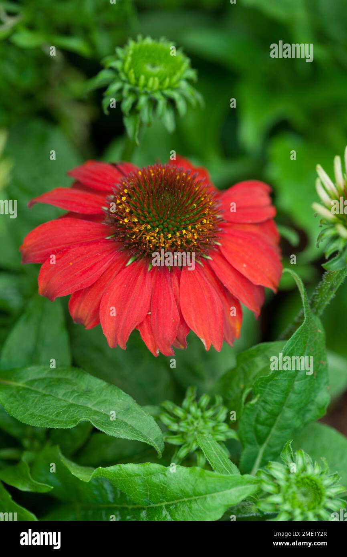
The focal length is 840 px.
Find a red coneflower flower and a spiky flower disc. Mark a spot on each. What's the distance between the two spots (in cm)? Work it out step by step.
Red coneflower flower: pixel (145, 231), depth ≈ 26.8 cm
Spiky flower disc: pixel (164, 212), depth ≈ 26.9 cm
Difference across the image ≈ 0.8 cm
Depth difference = 26.9 − 26.8 = 0.1 cm
Distance = √(difference across the image² + depth difference²) = √(0.8² + 0.1²) = 0.8 cm
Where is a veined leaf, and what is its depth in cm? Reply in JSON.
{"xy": [139, 491], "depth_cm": 26.4}
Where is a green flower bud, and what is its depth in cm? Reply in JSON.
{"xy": [195, 423], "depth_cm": 27.6}
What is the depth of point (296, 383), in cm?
27.9
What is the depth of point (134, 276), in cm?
26.9
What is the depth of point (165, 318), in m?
0.261
